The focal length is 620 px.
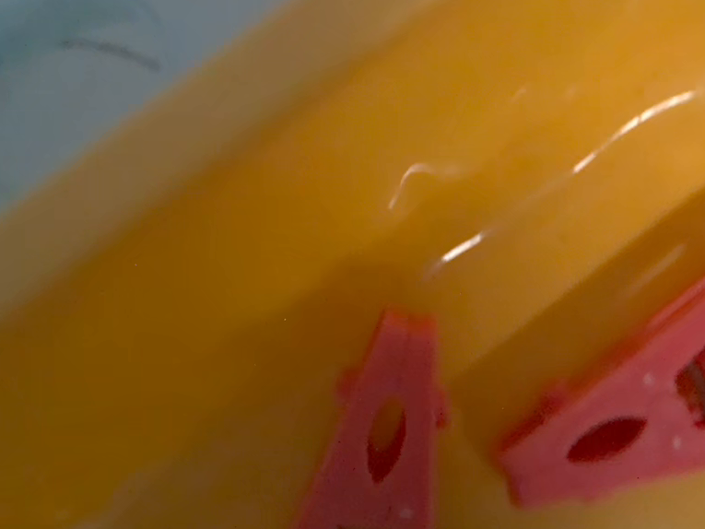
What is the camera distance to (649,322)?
3.70 inches

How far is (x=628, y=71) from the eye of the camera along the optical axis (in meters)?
0.090

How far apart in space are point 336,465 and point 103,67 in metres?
0.073

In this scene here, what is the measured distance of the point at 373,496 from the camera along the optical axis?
100 millimetres

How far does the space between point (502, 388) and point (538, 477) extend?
0.014m

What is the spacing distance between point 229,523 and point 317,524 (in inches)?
0.59

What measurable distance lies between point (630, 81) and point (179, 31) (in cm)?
7.5

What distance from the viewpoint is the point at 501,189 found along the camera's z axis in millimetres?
96

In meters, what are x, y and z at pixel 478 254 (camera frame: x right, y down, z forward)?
(0.021, -0.001, 0.098)

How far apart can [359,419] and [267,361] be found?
1.8 centimetres

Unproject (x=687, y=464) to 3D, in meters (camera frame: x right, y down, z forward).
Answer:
(0.052, 0.029, 0.092)

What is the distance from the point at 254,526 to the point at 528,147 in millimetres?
72

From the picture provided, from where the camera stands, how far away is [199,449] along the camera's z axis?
106 mm

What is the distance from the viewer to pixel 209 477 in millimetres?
106

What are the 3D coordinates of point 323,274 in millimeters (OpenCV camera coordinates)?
(-4, 1, 102)

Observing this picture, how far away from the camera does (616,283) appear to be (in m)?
0.095

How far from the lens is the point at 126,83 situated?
109mm

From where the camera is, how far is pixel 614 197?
93 mm
